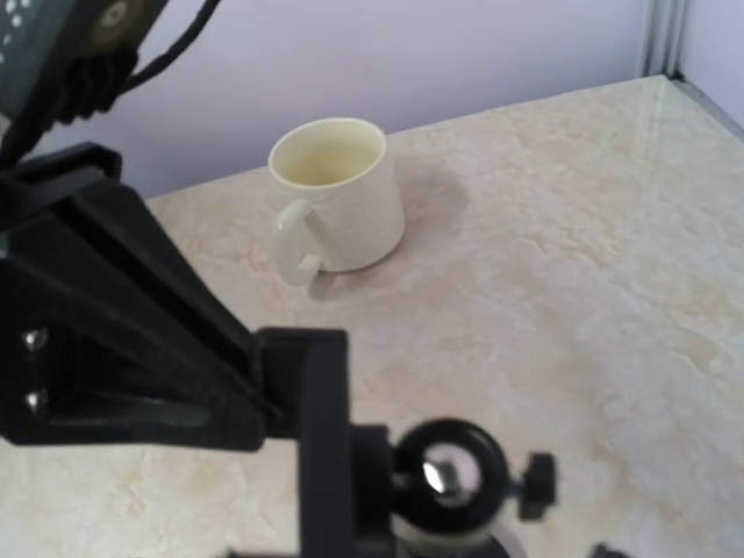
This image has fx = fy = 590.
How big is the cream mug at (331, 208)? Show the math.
Actual span ≈ 12.3 cm
Opposite edges: (311, 122), (347, 270)
Apparent span = sqrt((347 - 311)^2 + (270 - 122)^2) = 152 px
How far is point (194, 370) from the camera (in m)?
0.14
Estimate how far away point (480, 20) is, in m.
0.58
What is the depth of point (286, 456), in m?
0.37
